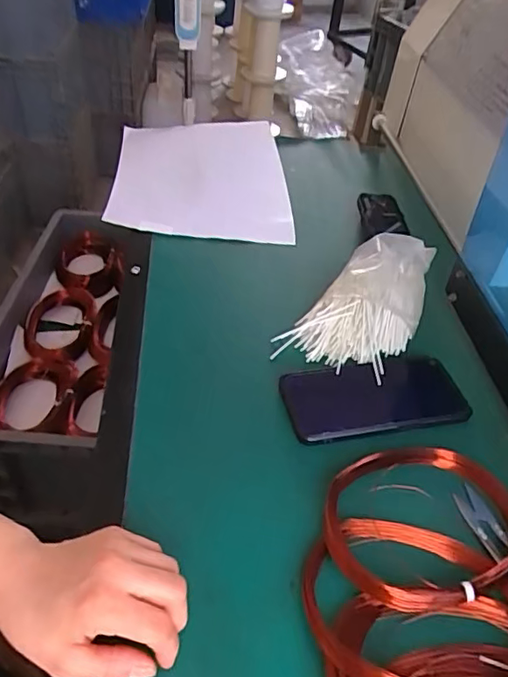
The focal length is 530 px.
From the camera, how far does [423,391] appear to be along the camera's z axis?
51.0cm

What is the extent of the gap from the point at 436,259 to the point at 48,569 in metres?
0.516

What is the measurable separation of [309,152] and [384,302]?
0.430 metres

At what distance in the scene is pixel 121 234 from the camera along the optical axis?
1.126m

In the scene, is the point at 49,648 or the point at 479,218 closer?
the point at 49,648

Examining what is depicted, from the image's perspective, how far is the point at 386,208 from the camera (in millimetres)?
732

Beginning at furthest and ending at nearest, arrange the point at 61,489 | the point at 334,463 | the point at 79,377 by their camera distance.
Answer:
the point at 79,377 > the point at 61,489 > the point at 334,463

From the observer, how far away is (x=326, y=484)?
1.427ft

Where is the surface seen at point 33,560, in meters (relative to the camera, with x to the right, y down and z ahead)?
(-0.138, 0.139, 0.332)

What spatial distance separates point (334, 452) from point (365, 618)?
129 mm

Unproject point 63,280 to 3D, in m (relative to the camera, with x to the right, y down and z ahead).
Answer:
(-0.389, -0.118, 1.069)

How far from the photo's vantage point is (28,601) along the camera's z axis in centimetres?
31.4

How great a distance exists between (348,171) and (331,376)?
1.390 feet

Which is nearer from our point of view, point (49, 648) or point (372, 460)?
point (49, 648)

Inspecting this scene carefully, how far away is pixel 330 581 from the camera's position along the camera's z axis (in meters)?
0.381

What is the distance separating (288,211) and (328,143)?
0.273 meters

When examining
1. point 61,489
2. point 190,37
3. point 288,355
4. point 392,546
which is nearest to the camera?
point 392,546

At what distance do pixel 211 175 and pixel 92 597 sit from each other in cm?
64.1

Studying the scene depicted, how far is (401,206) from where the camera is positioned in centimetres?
73.5

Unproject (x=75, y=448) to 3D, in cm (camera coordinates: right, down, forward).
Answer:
(-25.1, 15.5, 74.4)

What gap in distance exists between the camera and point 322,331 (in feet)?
1.823

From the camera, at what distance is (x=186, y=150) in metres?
0.868
